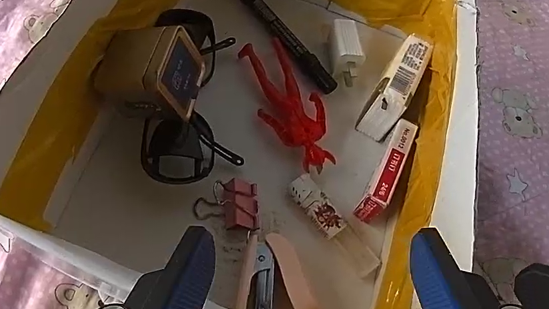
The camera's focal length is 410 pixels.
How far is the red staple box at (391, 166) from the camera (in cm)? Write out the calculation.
Actual size ≈ 7.7 cm
Edge pixels: (365, 221), (412, 123)
Size in the image = √((412 - 365)² + (221 - 123)²) = 109 px
Distance = focal length · actual size / size in the image = 410 · 7.7 / 109 = 29.0 cm
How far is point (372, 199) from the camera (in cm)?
25.7
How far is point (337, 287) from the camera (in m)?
0.254
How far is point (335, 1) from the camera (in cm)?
37.6
